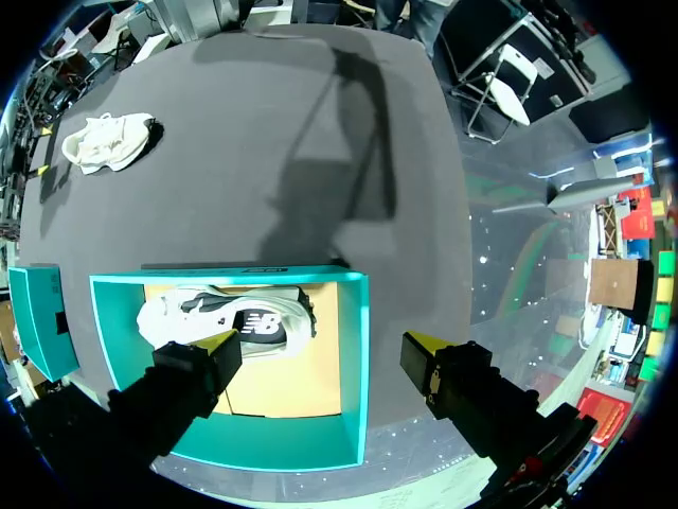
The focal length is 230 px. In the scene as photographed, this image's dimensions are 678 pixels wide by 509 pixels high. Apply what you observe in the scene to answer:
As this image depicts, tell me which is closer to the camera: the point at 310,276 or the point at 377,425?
the point at 310,276

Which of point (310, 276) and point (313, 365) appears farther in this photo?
point (313, 365)

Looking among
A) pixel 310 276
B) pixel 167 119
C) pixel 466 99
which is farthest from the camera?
pixel 466 99

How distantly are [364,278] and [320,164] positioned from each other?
0.740 ft

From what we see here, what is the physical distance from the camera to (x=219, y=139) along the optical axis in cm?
33.0

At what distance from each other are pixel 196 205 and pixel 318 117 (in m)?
0.265

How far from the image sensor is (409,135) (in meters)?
0.380

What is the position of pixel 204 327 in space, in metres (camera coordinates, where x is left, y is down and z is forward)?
(0.155, 0.090, 0.234)

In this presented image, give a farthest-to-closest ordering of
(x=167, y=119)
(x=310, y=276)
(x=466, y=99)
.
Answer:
(x=466, y=99)
(x=167, y=119)
(x=310, y=276)

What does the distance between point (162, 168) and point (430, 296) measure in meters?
0.563

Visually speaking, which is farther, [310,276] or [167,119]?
[167,119]

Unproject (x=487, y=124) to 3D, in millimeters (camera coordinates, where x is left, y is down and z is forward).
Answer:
(-1318, -1089, 1311)

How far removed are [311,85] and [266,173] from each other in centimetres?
21.2

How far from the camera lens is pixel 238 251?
0.336 m

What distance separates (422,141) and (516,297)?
1.749m

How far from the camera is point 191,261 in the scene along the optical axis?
32.3 cm

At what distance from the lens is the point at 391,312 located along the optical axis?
0.373m

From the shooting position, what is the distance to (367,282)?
221mm

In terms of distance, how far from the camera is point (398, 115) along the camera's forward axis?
1.238 ft

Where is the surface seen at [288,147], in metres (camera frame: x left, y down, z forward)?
(0.073, -0.180, 0.348)

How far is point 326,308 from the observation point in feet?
1.161

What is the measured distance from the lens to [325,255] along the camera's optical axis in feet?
1.169

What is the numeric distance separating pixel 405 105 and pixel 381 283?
0.370 m
